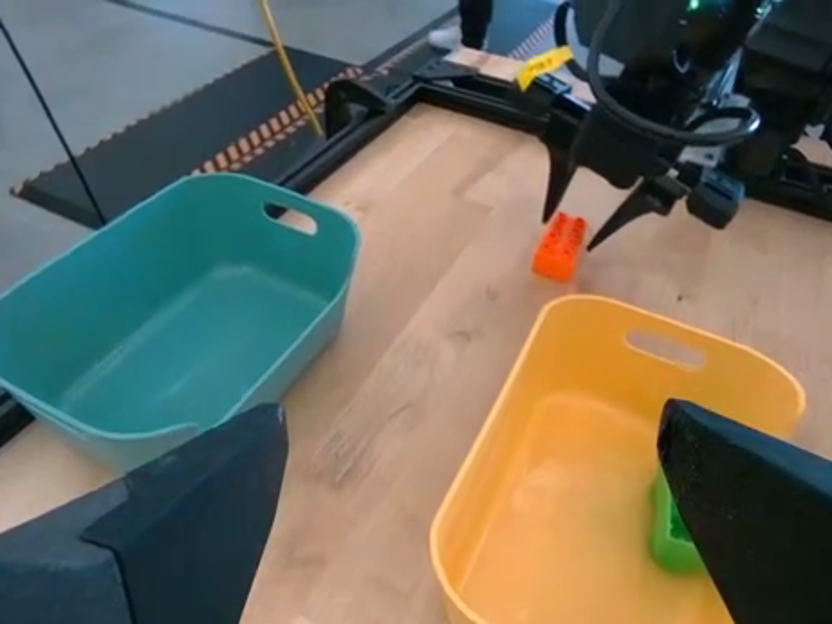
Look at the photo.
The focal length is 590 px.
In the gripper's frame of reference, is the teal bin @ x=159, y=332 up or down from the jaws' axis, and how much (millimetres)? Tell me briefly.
Move 85 millimeters down.

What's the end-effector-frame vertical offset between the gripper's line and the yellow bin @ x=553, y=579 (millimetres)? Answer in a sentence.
In end-effector coordinates, the vertical delta from the gripper's pointing axis to the yellow bin @ x=553, y=579 is 171 millimeters down.

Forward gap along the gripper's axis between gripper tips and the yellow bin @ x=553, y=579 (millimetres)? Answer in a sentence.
Projected onto the approach axis, the distance from the fingertips to the yellow bin @ x=553, y=579 comes to 145 millimeters.

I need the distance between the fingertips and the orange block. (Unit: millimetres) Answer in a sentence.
From the end effector fingertips to the orange block it is 389 millimeters.

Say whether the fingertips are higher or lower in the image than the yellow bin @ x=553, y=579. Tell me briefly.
The fingertips are higher in the image.

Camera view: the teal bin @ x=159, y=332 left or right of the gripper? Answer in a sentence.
Aligning the TCP with the teal bin @ x=159, y=332 requires a shift to the left.

